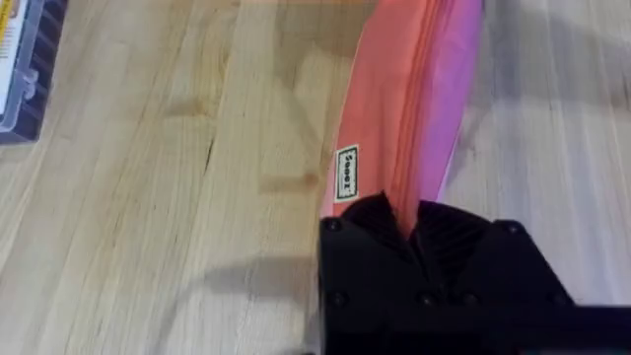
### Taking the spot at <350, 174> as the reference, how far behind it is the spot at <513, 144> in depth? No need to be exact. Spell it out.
Seven centimetres

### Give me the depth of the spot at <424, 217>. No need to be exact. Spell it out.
Seventeen centimetres

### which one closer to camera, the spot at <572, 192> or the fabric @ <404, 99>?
The fabric @ <404, 99>

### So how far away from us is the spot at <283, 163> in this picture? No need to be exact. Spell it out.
Twenty-nine centimetres

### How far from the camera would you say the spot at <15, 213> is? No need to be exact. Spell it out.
Twenty-eight centimetres

